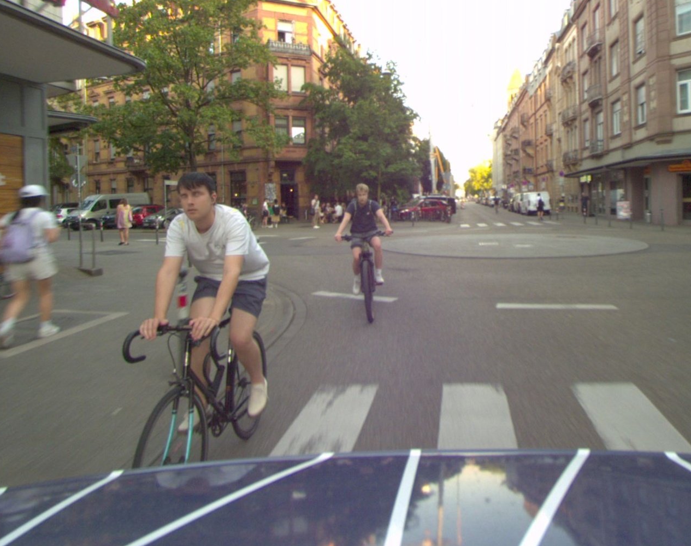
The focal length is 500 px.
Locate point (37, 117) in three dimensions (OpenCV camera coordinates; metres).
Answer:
(-4.96, -2.61, 8.73)

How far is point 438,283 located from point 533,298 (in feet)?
7.06

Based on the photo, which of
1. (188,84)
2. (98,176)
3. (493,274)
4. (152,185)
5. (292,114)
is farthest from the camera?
(98,176)

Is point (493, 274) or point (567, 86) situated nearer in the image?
point (493, 274)

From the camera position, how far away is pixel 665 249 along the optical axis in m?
12.8

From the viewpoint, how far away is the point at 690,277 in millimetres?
8631

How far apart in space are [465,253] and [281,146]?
1989 centimetres

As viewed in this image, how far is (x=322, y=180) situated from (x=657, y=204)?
21016mm

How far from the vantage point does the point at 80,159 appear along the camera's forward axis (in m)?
22.3

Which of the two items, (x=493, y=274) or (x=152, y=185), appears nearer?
(x=493, y=274)

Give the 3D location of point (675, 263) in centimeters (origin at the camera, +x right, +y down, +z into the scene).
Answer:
(759, -18, 1046)

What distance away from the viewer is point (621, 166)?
2364cm

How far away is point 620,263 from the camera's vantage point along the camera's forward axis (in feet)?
34.7

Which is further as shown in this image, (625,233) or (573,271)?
(625,233)

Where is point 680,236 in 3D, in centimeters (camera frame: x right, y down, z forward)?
(1256, -127, 1690)

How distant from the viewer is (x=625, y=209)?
79.7 ft

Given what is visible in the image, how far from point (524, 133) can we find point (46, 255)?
231 feet

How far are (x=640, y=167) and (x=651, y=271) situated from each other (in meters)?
18.6

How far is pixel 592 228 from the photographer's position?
878 inches

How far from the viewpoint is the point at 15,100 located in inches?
328

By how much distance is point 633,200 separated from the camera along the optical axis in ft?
80.9

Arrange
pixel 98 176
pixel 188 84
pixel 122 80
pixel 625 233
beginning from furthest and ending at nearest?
pixel 98 176 → pixel 188 84 → pixel 625 233 → pixel 122 80

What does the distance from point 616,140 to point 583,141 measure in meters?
8.08
